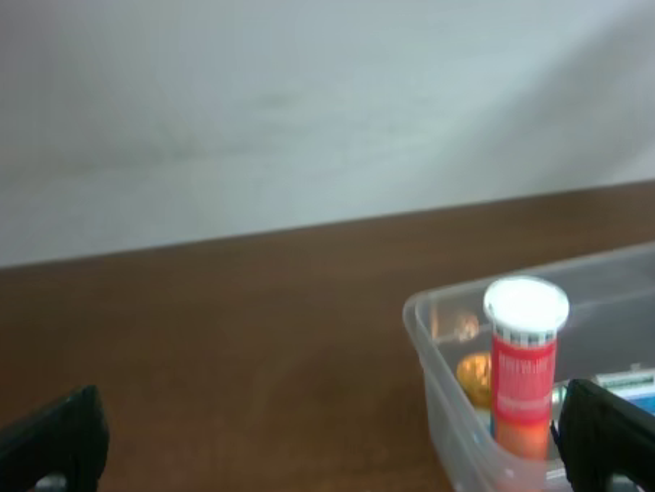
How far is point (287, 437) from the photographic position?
1.099ft

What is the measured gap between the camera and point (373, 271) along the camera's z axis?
0.528m

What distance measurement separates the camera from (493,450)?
19.1 cm

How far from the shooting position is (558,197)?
63.7 cm

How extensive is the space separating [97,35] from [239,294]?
1.144 feet

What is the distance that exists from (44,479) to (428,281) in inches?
17.47

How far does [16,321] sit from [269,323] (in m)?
0.302

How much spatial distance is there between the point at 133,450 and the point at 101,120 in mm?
423

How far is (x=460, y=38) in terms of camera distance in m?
0.559

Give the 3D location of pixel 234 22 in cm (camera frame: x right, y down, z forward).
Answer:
(-10.8, -26.2, 54.7)

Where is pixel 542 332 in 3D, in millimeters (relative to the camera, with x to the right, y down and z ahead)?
(89, 35, 191)

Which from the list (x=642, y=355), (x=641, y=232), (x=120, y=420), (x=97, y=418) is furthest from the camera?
(x=641, y=232)

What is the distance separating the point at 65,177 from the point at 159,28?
23.6 centimetres

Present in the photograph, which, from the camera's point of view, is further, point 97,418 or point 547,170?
point 547,170

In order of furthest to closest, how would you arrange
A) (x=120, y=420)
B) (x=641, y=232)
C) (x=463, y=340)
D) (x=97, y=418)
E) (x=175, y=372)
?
(x=641, y=232) → (x=175, y=372) → (x=120, y=420) → (x=463, y=340) → (x=97, y=418)

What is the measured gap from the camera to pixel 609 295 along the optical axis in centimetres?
32.0

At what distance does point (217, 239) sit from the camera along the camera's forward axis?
2.193 feet

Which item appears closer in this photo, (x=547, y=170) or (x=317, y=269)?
(x=317, y=269)

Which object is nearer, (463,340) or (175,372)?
(463,340)

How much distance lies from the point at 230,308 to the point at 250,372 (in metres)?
0.110

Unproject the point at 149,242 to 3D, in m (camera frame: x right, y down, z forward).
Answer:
(-0.252, -0.005, 0.672)

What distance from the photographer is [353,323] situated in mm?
446

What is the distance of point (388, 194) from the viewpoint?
648mm
